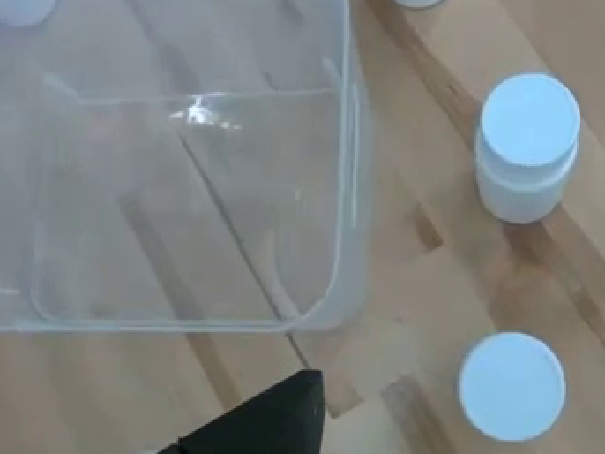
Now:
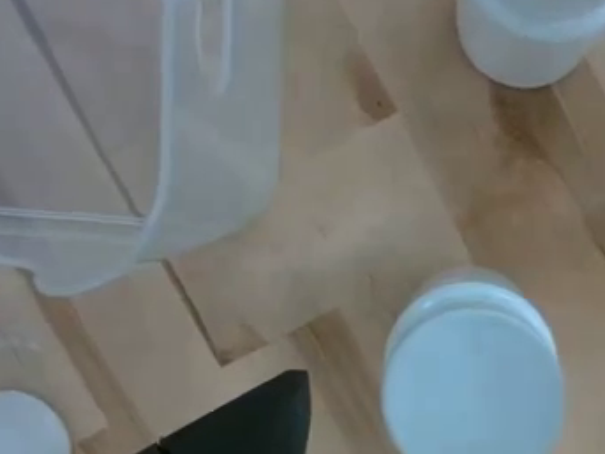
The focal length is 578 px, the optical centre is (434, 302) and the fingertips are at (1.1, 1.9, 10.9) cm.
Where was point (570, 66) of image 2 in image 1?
[551, 207]
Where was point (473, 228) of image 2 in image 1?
[499, 310]
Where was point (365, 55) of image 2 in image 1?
[424, 211]
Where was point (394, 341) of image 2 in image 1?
[457, 372]
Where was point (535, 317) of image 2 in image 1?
[548, 349]
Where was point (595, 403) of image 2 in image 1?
[591, 427]
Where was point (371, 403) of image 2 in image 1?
[438, 440]
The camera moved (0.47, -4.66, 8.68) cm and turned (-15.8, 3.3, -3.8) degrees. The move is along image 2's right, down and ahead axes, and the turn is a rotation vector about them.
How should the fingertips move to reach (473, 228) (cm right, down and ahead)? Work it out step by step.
Match in image 1: (499, 310)
Lens distortion: small
Without the rotation = (499, 310) rotated by (15.8, -3.3, 3.8) degrees = (472, 151)
Shift in y = 151 - 228 = -77 px
Pixels from centre = 151 - 302 = -151 px
Depth = (focal length * move down - pixels from centre * move ahead) / shift = (578 * (-4.66) - (-151) * 8.68) / (-77) = (-2693.48 - (-1310.68)) / (-77) = -1382.8 / (-77) = 18.0 cm
Right of the camera = (x - centre x) * depth / focal length = (473 - 434) * 18.0 / 578 = 1.2 cm
Down from the camera = (y - centre y) * depth / focal length = (228 - 302) * 18.0 / 578 = -2.3 cm
From the fingertips = (right, down, depth) - fingertips = (1.2, -2.3, 18.0) - (1.1, 1.9, 10.9) = (0.1, -4.2, 7.1) cm
Between the fingers? no
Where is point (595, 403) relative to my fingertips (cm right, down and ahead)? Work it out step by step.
Match in image 1: (591, 427)
Lens distortion: small
Without the rotation = (591, 427) rotated by (15.8, -3.3, 3.8) degrees = (549, 274)
Shift in y = 274 - 403 = -129 px
Pixels from centre = 274 - 302 = -28 px
Depth = (focal length * move down - pixels from centre * move ahead) / shift = (578 * (-4.66) - (-28) * 8.68) / (-129) = (-2693.48 - (-243.04)) / (-129) = -2450.44 / (-129) = 19.0 cm
Right of the camera = (x - centre x) * depth / focal length = (595 - 434) * 19.0 / 578 = 5.3 cm
Down from the camera = (y - centre y) * depth / focal length = (403 - 302) * 19.0 / 578 = 3.3 cm
From the fingertips = (right, down, depth) - fingertips = (5.3, 3.3, 19.0) - (1.1, 1.9, 10.9) = (4.2, 1.4, 8.1) cm
Between the fingers? no
